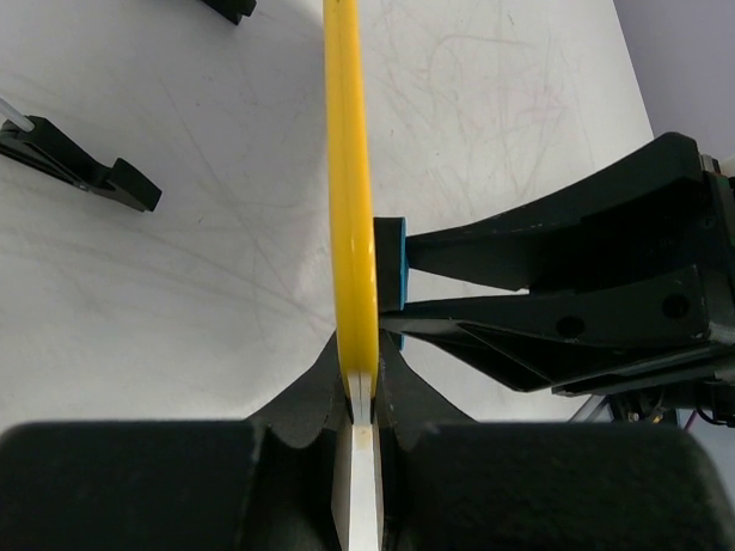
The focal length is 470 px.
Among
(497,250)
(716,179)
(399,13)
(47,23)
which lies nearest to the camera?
(716,179)

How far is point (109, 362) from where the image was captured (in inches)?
9.63

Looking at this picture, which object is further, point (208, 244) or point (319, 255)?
point (319, 255)

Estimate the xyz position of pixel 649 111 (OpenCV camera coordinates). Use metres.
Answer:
(0.453, -0.263, 0.748)

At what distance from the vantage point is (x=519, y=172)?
0.487 metres

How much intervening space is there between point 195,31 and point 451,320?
0.821ft

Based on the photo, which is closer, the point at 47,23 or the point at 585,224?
the point at 585,224

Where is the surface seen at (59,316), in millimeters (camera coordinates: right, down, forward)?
(-155, 20, 234)

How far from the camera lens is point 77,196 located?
24.6 centimetres

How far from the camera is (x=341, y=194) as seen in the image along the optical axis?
0.228ft

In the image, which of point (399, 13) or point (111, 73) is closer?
point (111, 73)

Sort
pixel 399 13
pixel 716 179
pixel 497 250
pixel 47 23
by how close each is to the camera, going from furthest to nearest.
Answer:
pixel 399 13 > pixel 47 23 > pixel 497 250 > pixel 716 179

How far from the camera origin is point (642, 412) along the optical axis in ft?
1.805

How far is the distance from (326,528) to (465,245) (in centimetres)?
14.8

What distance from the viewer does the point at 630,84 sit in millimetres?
693

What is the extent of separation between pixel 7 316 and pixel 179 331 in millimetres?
80

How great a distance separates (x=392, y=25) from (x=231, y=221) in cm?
23.7

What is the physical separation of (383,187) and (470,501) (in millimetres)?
353

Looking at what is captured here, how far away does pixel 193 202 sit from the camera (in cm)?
28.2

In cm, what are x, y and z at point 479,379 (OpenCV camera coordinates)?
(9.8, 9.1, 40.8)

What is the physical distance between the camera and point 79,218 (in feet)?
0.806

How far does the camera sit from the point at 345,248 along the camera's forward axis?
0.069 m

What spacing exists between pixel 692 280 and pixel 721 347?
0.069ft
